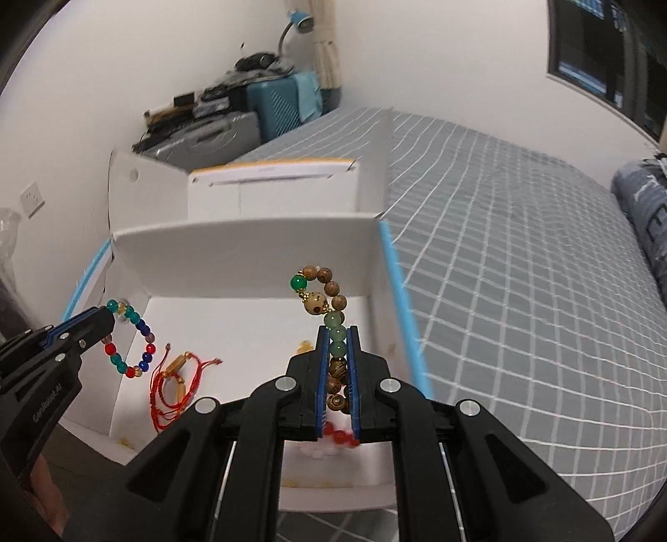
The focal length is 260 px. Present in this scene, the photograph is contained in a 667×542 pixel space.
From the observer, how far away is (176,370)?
23.7 cm

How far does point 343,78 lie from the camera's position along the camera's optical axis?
102.1cm

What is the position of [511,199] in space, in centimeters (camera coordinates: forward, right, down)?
(57.9, 47.5, -20.0)

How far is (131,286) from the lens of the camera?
270 millimetres

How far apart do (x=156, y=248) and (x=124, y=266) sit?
0.070 m

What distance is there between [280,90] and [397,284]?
39.65 inches

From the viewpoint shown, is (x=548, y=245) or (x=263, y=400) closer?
(x=263, y=400)

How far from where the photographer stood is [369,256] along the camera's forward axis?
276 millimetres

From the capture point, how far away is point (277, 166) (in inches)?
17.45

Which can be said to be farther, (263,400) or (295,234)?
(295,234)

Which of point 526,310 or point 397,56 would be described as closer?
point 526,310

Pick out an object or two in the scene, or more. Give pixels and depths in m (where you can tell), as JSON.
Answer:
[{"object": "grey checked bed", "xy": [521, 234], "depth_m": 0.460}, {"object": "wooden-bead bracelet", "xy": [323, 292]}, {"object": "red cord bracelet", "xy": [175, 384]}]

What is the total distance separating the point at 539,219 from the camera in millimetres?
515

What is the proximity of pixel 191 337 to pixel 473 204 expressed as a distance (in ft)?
2.033

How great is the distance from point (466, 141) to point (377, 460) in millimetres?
1031

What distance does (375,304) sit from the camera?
27.6 cm

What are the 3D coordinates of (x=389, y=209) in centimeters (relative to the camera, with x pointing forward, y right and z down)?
(49.8, 9.8, -12.3)

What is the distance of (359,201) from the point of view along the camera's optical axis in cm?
45.1
